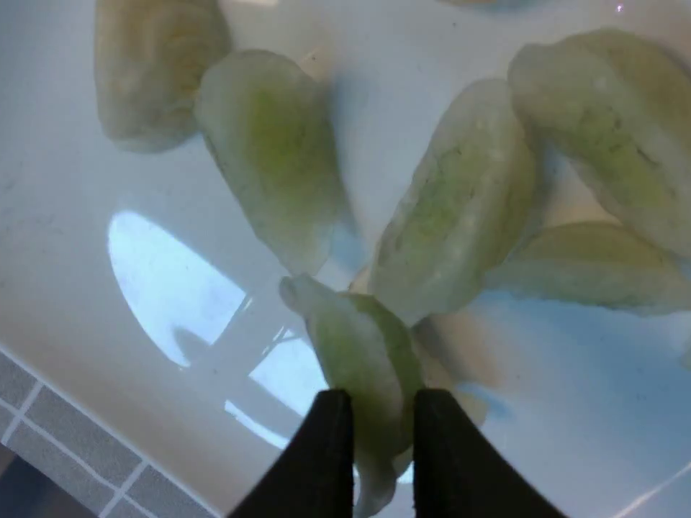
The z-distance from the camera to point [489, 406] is 0.202 m.
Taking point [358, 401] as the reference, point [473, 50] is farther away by 0.052 m.
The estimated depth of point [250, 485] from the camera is 0.238 m.
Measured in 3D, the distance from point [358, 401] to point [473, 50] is 0.097 m.
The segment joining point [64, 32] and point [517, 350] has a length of 0.166 m.
